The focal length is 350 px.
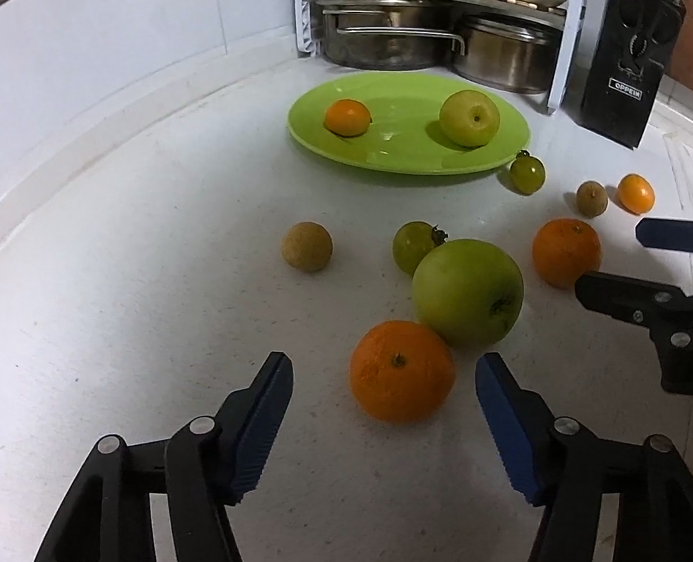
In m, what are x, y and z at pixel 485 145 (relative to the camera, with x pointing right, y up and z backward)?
(0.112, 0.112, -0.253)

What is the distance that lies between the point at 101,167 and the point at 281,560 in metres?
0.402

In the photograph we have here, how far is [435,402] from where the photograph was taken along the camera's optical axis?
0.406 feet

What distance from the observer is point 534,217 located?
0.215 metres

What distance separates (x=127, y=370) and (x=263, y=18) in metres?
0.510

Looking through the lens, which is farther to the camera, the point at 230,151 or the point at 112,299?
the point at 230,151

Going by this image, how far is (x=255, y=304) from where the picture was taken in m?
0.184

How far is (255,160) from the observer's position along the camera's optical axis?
27.6cm

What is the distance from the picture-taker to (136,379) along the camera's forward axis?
157 mm

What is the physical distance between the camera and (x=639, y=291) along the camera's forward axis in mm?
100

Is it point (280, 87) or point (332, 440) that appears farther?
point (280, 87)

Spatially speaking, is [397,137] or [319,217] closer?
[319,217]

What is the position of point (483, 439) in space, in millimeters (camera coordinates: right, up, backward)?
(57, -70, -131)

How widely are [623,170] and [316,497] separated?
382 millimetres

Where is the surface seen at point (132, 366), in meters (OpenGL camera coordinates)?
(-0.119, -0.047, -0.162)

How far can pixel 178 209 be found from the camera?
0.797 ft

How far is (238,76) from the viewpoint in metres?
0.428

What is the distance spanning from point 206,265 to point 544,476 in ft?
0.662

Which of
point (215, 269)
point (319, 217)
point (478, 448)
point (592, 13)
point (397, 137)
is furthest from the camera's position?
point (592, 13)

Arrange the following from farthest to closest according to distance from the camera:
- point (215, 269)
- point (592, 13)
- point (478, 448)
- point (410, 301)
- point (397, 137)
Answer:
point (592, 13) → point (397, 137) → point (215, 269) → point (410, 301) → point (478, 448)

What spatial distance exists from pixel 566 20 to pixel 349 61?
0.301m

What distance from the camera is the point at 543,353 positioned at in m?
0.152

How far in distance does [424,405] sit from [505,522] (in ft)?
0.215
